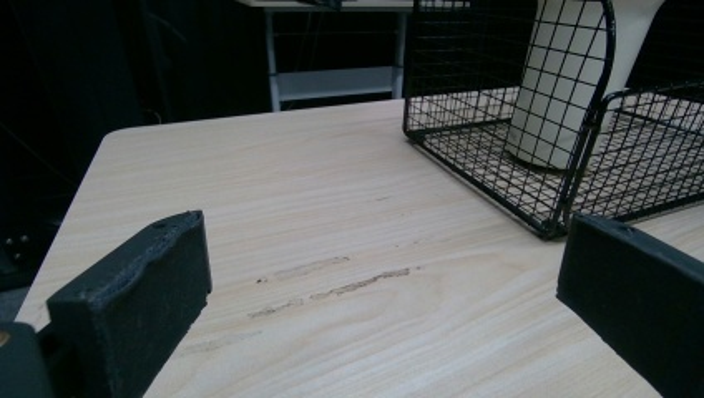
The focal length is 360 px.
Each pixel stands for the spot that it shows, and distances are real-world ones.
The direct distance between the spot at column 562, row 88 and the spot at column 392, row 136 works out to 179 millimeters.
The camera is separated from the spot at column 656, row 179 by 329 millimeters.
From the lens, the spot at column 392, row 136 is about 424 millimeters away.
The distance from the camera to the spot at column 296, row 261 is 233 millimeters.
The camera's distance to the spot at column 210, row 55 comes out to 1651 millimeters.
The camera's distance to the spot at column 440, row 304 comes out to 200 millimeters.
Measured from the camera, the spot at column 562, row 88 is 303 millimeters away.
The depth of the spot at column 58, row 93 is 990 millimeters.
